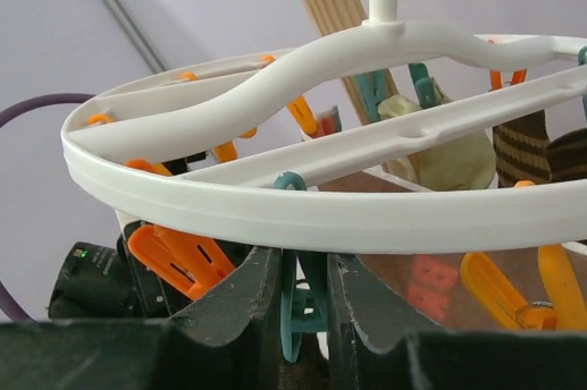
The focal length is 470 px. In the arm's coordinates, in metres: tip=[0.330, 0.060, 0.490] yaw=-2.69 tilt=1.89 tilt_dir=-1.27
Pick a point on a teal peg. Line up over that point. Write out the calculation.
Teal peg: at (303, 314)
Where the gripper would land: (307, 210)
Offset right in the picture ≈ -0.006 m
Offset up in the picture ≈ -0.029 m
Picture right, in the arm's axes = (cos(yaw), sin(yaw)) = (cos(-2.69), sin(-2.69)) = (-0.900, -0.436)
Picture up, in the arm's axes = (-sin(yaw), cos(yaw)) = (0.436, -0.900)
Move = offset right × picture right + offset up × picture up = -0.006 × (-0.900, -0.436) + (-0.029) × (0.436, -0.900) = (-0.007, 0.029) m
New position = tip + move = (0.330, 0.060) + (-0.007, 0.029) = (0.323, 0.089) m
Length of the move = √((-0.007)² + 0.029²) = 0.030 m
Lined up before the move (within 0.02 m)? 0.030 ≥ 0.02, so no
